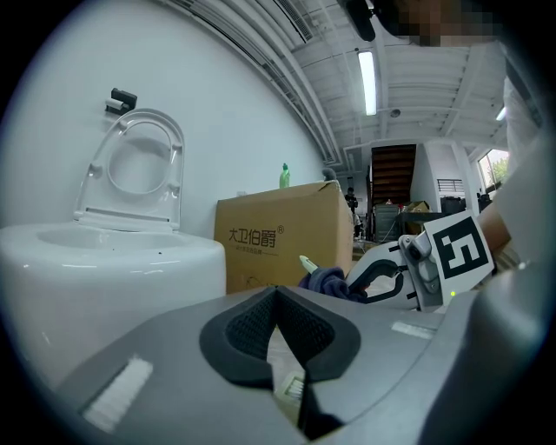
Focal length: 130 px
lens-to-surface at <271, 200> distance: 58.6 cm
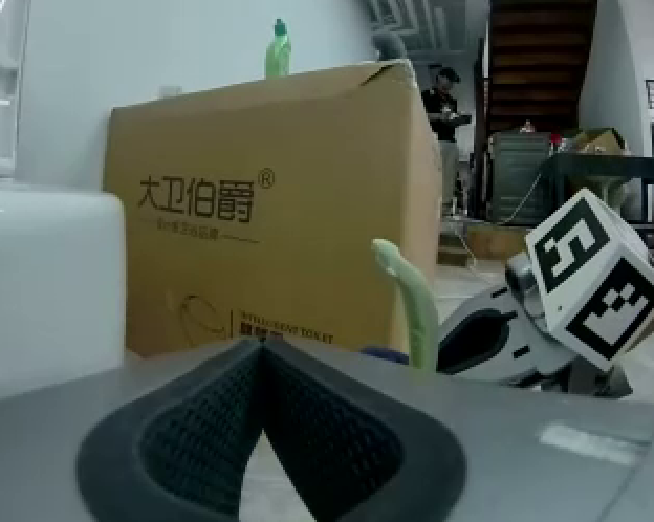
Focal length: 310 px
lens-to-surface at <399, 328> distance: 49.1 cm
